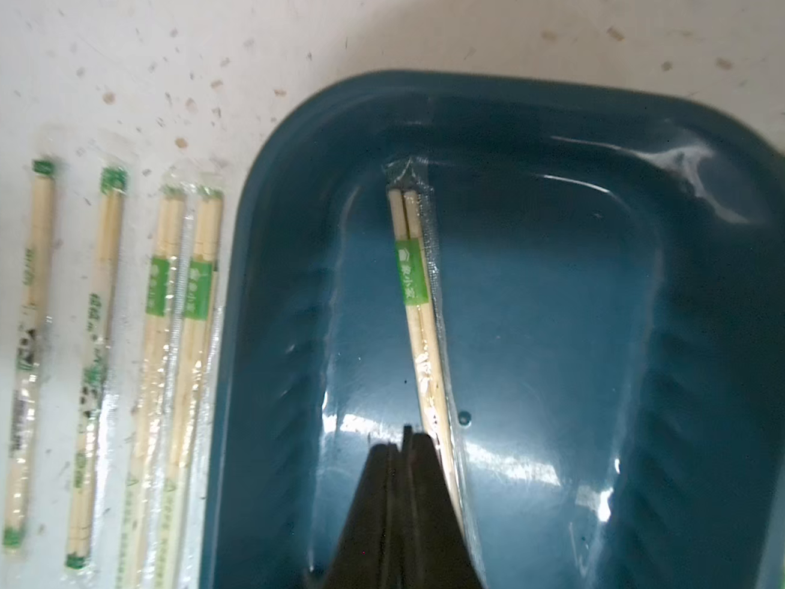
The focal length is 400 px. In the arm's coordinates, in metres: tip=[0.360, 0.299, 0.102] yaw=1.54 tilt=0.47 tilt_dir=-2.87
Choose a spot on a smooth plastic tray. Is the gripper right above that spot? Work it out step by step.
Smooth plastic tray: pixel (635, 259)
Going straight down, the gripper lands at: (424, 356)
Gap right in the picture ≈ 0.086 m
Gap up in the picture ≈ 0.042 m
Picture right, in the arm's axes = (cos(yaw), sin(yaw)) = (cos(1.54), sin(1.54)) = (0.031, 1.000)
Picture up, in the arm's axes = (-sin(yaw), cos(yaw)) = (-1.000, 0.031)
Move = gap right × picture right + gap up × picture up = 0.086 × (0.031, 1.000) + 0.042 × (-1.000, 0.031) = (-0.039, 0.087) m
Target = tip + move = (0.360, 0.299) + (-0.039, 0.087) = (0.321, 0.386) m
Length of the move = √((-0.039)² + 0.087²) = 0.095 m
Lined up (within 0.02 m)? 0.095 ≥ 0.02, so no
